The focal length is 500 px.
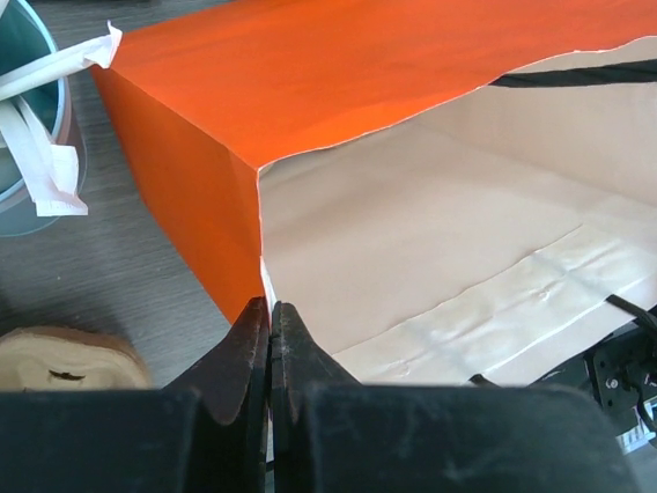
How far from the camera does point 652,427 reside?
0.548 meters

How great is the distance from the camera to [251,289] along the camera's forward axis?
0.479ft

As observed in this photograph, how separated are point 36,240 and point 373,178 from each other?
242 mm

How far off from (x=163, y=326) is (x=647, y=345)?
48.4 centimetres

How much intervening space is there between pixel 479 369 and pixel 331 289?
3.77 inches

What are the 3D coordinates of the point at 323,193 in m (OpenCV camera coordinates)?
(-0.005, -0.038, 0.363)

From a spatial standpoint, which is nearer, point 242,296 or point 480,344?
point 242,296

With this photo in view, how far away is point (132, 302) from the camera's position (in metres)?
0.350

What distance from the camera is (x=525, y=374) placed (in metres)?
0.297

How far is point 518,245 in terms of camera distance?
345mm

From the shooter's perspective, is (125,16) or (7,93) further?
(125,16)

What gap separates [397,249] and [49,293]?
0.240 metres

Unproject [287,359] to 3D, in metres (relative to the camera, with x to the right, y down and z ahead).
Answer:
(-0.008, 0.021, 0.094)

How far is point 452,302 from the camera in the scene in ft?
1.045

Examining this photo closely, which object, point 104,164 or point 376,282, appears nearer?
point 376,282

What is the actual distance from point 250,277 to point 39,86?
0.492ft

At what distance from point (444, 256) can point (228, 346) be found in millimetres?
256

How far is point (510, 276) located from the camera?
13.16 inches

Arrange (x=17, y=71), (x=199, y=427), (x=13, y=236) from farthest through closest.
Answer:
(x=13, y=236) → (x=17, y=71) → (x=199, y=427)

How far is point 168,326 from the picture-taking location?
1.180 ft

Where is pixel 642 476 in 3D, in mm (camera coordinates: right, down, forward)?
(324, 238, 548)

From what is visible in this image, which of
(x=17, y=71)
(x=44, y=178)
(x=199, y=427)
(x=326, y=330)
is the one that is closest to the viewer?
(x=199, y=427)

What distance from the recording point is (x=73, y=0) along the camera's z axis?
1.090ft
